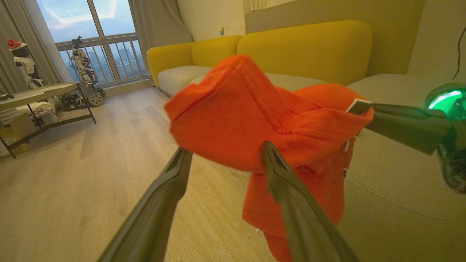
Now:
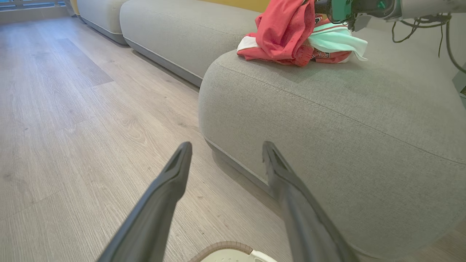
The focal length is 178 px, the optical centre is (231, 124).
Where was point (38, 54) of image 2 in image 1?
[133, 120]
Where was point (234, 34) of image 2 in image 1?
hidden
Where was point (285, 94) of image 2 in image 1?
hidden
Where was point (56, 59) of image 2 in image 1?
[145, 123]
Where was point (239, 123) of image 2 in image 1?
hidden
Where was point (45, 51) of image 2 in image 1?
[138, 117]
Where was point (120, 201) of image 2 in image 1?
[192, 235]
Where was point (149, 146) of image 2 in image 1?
[211, 192]
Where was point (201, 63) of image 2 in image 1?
hidden
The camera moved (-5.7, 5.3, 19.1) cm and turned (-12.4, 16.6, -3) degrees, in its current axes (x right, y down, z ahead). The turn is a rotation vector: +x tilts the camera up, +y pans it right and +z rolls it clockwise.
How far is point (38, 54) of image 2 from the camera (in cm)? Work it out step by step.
Match in image 1: (133, 120)
Lens distortion: too large to triangulate
Estimated depth ~ 124.9 cm
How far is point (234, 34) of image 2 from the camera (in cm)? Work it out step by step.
Match in image 1: hidden, so can't triangulate
Estimated depth ~ 67.6 cm
